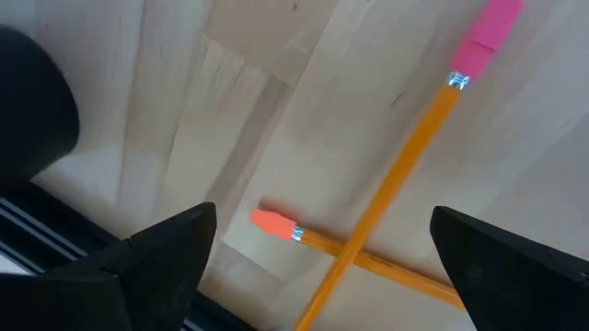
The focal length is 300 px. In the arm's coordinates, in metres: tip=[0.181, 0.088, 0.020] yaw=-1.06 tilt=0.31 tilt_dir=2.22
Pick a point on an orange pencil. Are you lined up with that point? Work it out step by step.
Orange pencil: pixel (277, 225)
Where the gripper would land: (341, 182)
Offset right in the image ≈ -0.032 m
Offset up in the image ≈ -0.028 m
Image right, in the arm's axes = (cos(yaw), sin(yaw)) = (cos(-1.06), sin(-1.06)) = (0.489, -0.872)
Image up, in the arm's axes = (-sin(yaw), cos(yaw)) = (0.872, 0.489)
Move = offset right × image right + offset up × image up = -0.032 × (0.489, -0.872) + (-0.028) × (0.872, 0.489) = (-0.040, 0.014) m
Goal = tip + move = (0.181, 0.088) + (-0.040, 0.014) = (0.141, 0.102) m
Distance to move = √((-0.040)² + 0.014²) = 0.042 m
Lined up (within 0.02 m)? 0.042 ≥ 0.02, so no
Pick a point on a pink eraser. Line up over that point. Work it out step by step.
Pink eraser: pixel (485, 38)
Where the gripper would land: (341, 182)
Offset right in the image ≈ 0.045 m
Offset up in the image ≈ 0.062 m
Image right, in the arm's axes = (cos(yaw), sin(yaw)) = (cos(-1.06), sin(-1.06)) = (0.489, -0.872)
Image up, in the arm's axes = (-sin(yaw), cos(yaw)) = (0.872, 0.489)
Move = offset right × image right + offset up × image up = 0.045 × (0.489, -0.872) + 0.062 × (0.872, 0.489) = (0.076, -0.009) m
Goal = tip + move = (0.181, 0.088) + (0.076, -0.009) = (0.257, 0.079) m
Distance to move = √(0.076² + (-0.009)²) = 0.077 m
Lined up before moving (within 0.02 m)? 0.077 ≥ 0.02, so no
